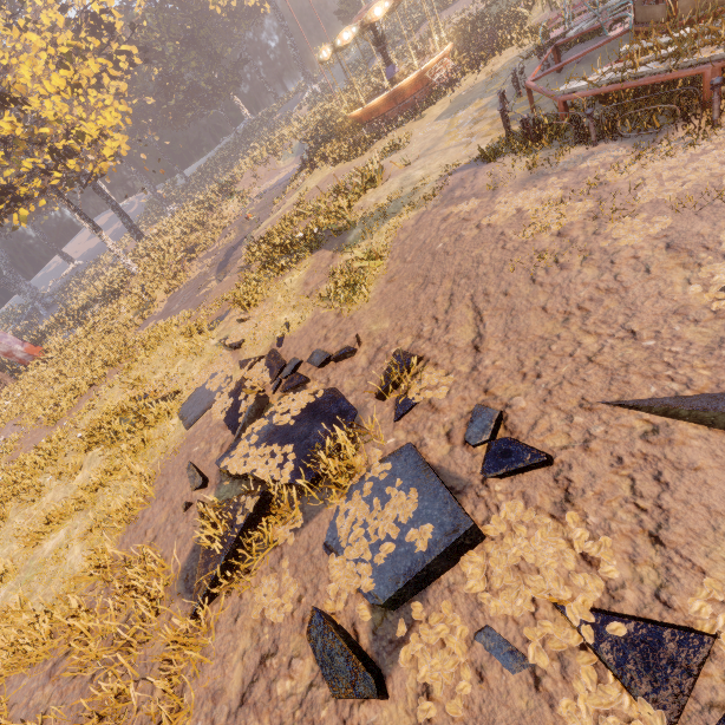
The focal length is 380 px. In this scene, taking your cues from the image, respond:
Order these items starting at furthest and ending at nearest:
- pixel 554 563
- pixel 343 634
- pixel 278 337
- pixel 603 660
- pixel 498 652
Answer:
pixel 278 337 > pixel 343 634 > pixel 554 563 > pixel 498 652 > pixel 603 660

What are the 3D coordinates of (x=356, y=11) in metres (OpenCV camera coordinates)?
(-0.90, -48.17, 51.81)

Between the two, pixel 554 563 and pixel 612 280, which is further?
pixel 612 280

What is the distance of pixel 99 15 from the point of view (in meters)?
33.5

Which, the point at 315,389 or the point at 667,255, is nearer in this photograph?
the point at 667,255

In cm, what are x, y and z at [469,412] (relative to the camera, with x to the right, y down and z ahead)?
(147, 69, 519)

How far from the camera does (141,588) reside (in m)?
6.17

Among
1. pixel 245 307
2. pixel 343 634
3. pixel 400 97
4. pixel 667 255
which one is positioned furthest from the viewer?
pixel 400 97

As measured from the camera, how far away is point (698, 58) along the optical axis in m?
6.46

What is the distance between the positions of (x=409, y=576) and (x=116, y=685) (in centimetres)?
400

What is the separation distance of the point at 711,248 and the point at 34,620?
1193 cm

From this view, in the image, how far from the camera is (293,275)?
40.4 ft

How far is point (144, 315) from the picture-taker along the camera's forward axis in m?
23.4

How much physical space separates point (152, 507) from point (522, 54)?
914 inches

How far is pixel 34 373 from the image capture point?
2521 cm

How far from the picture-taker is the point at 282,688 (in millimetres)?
3976

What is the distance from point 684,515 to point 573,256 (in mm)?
3936

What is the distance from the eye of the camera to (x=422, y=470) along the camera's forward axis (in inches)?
188

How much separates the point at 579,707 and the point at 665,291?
4.63 metres

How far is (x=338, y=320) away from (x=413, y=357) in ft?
10.4

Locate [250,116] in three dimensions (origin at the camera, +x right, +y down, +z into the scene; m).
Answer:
(-22.27, -49.12, 75.51)

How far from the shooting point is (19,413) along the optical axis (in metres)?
20.1

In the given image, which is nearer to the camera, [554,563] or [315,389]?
[554,563]
